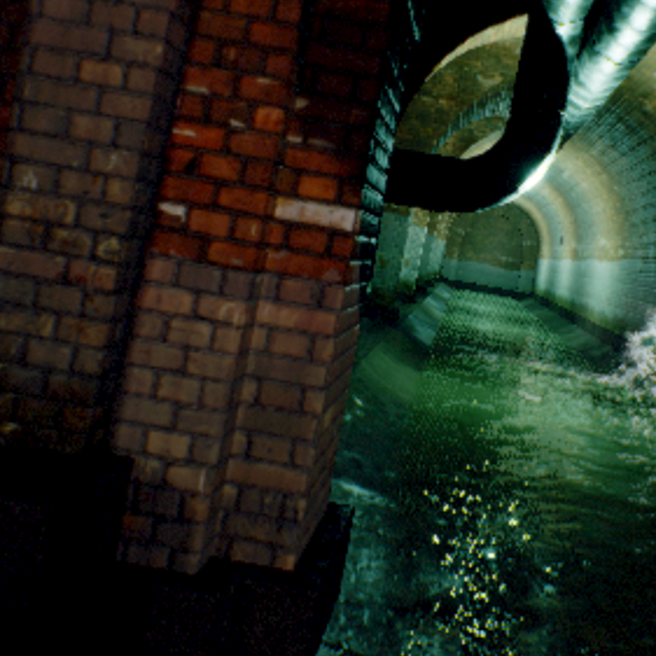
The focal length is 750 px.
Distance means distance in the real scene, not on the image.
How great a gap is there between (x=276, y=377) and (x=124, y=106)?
3.42 feet

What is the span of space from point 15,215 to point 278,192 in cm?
84

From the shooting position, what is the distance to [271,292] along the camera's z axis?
273cm

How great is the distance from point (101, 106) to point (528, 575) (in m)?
3.49

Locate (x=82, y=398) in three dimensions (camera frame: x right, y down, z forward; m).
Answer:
(-0.76, 0.20, 2.62)

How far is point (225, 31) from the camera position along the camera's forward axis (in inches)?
98.9

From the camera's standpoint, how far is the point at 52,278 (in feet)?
8.54

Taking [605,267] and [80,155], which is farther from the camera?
[605,267]

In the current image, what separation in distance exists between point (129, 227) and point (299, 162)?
1.98ft

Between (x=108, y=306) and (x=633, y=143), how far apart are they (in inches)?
478

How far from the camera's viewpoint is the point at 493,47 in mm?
10180

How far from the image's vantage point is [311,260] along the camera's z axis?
2.69 meters

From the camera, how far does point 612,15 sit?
573 centimetres

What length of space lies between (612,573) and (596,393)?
21.4 feet

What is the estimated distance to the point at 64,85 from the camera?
2.52 m

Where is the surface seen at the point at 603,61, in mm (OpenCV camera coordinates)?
(2702, -2619, 6743)

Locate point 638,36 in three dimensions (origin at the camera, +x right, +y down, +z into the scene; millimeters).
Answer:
(2601, -2452, 5687)

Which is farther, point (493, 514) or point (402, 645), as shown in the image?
point (493, 514)

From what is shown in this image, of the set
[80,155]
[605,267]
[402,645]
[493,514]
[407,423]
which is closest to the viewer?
[80,155]

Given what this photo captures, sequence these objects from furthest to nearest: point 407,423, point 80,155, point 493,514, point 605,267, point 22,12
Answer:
point 605,267 > point 407,423 > point 493,514 > point 22,12 > point 80,155

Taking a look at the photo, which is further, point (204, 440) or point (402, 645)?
point (402, 645)

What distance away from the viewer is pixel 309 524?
2.99 meters

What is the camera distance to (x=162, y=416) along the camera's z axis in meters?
2.67
